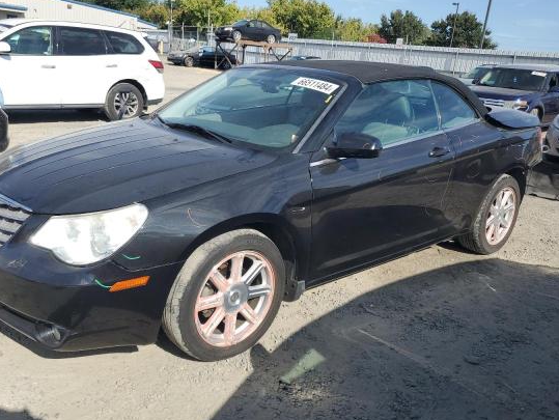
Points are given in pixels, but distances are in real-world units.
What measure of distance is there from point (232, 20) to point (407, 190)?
55.5m

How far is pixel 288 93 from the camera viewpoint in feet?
12.4

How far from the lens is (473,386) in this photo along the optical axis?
2.98 meters

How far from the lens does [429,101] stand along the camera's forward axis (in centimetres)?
414

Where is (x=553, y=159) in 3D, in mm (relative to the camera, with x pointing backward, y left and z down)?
(-7744, -3808, -708)

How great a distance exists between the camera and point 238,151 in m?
3.23

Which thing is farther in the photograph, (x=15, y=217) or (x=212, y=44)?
(x=212, y=44)

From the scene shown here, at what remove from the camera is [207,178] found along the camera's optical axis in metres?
2.87

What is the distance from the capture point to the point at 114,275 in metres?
2.50

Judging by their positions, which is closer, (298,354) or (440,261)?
(298,354)

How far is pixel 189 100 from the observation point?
424cm

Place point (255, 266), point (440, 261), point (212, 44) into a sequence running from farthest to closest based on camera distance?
1. point (212, 44)
2. point (440, 261)
3. point (255, 266)

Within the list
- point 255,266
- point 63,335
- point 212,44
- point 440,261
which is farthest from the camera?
point 212,44

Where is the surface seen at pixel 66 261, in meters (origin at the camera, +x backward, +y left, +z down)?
(-2.49, 0.98, 0.24)

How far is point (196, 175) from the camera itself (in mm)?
2881

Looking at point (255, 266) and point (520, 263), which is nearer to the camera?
point (255, 266)

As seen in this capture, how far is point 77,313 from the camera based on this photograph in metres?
2.48

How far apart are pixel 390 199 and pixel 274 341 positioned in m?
1.21

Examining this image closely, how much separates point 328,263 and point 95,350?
144cm

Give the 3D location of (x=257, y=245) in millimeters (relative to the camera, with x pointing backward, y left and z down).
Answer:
(-2949, 118, 190)

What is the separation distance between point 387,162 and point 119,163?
1.70 m

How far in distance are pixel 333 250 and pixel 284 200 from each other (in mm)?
547

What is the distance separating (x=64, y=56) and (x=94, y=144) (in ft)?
20.7
